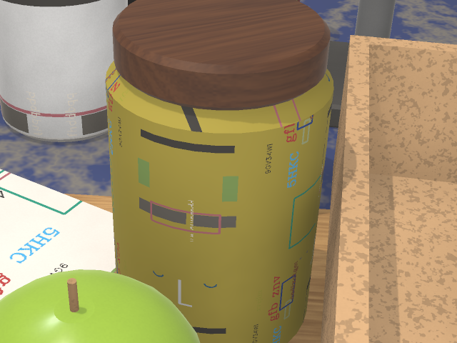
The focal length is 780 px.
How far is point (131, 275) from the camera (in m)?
0.279
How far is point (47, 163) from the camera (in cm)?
40.8
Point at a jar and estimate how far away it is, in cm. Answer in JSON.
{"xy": [220, 158], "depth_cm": 23.6}
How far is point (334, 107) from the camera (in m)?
0.444
